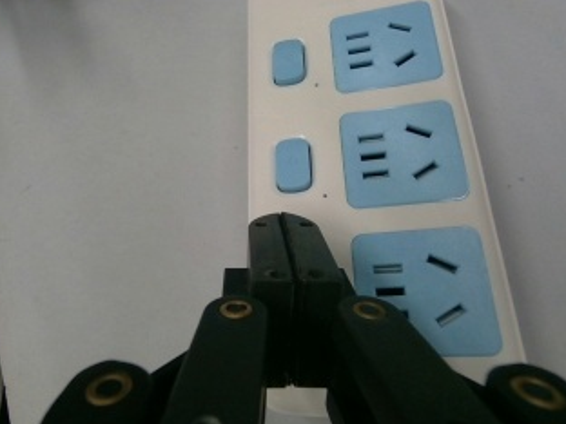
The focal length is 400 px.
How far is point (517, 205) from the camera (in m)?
0.14
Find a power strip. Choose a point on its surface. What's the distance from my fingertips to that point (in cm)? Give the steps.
Where the fingertips would meet: pixel (270, 238), depth ≈ 11.2 cm
Power strip: pixel (365, 158), depth ≈ 12.4 cm
Forward = object depth - fingertip depth = 12.4 - 11.2 = 1.2 cm
Right of the fingertips ≈ 3.1 cm
Down from the fingertips ≈ -2.4 cm
Straight-line distance = sqrt(forward^2 + right^2 + down^2) = sqrt(1.2^2 + 3.1^2 + (-2.4)^2) = 4.1 cm
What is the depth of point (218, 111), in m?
0.18
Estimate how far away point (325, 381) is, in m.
0.07
